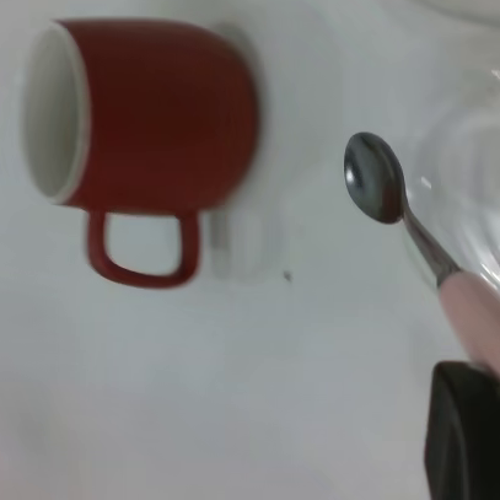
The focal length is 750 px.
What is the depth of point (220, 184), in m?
0.350
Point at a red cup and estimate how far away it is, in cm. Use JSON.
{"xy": [141, 107], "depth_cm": 31.0}
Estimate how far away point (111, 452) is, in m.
0.493
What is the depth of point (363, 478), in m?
0.307
